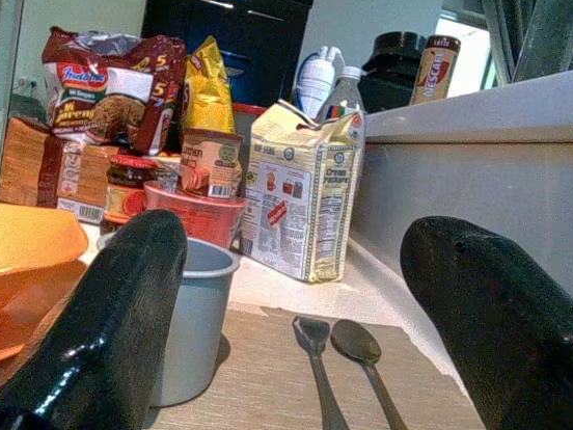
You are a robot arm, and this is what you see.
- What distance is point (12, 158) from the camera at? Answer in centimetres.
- Approx. 54.5 centimetres
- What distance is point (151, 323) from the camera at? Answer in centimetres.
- Approx. 7.5 centimetres
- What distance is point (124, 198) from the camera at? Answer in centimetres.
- Approx. 51.1 centimetres
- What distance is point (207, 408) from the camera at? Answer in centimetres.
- Approx. 23.6 centimetres
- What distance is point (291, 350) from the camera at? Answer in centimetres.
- Approx. 32.5 centimetres
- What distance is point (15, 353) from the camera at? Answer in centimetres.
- Approx. 22.0 centimetres
